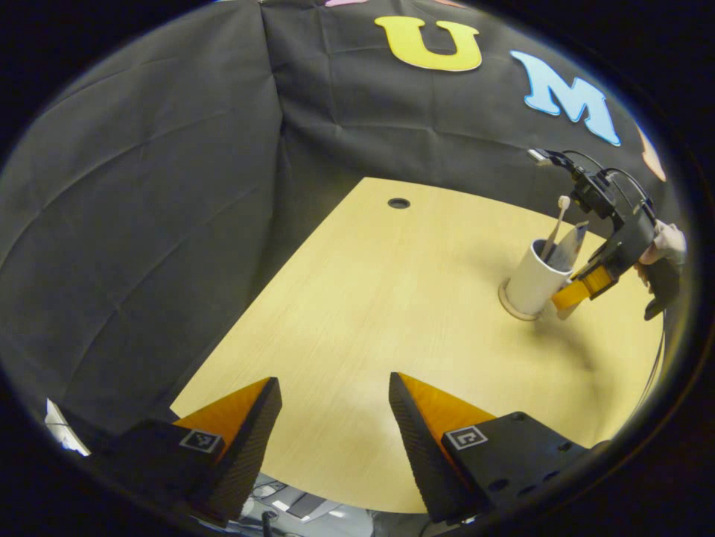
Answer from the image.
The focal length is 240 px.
Operator: What's the range from the camera to the white cup at (533, 283)?
Robot: Roughly 0.309 m.
Operator: in the picture how much farther away the surface at (289, 107) is than the surface at (275, 440)
Robot: Roughly 0.437 m.
Operator: Depth reading at the round coaster at (510, 308)?
Robot: Roughly 0.359 m.
Operator: Distance to the surface at (220, 293) exceeds distance to the surface at (141, 212) by how much?
Robot: Roughly 0.377 m.
Operator: Where along the depth axis is the surface at (384, 215), counting from the camera?
Robot: Roughly 0.605 m.
Operator: Please tell me the depth of the surface at (333, 246) as seen from the camera.
Robot: Roughly 0.524 m.
Operator: Along the viewing direction, how far away is the surface at (322, 254)?
Robot: Roughly 0.506 m.
